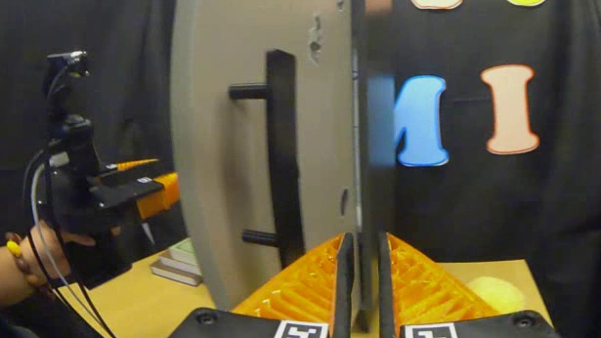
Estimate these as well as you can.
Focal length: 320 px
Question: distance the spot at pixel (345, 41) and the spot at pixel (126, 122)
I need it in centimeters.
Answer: 107.8 cm

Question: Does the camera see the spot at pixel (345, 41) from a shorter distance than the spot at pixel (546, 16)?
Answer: yes

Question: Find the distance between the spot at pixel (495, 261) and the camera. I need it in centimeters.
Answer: 80.1 cm

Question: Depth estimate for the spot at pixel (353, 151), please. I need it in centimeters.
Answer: 44.4 cm

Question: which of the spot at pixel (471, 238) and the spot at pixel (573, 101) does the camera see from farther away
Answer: the spot at pixel (471, 238)

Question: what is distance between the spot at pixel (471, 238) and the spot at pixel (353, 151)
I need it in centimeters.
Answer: 63.4 cm

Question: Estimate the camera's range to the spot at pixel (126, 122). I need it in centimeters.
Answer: 112.7 cm

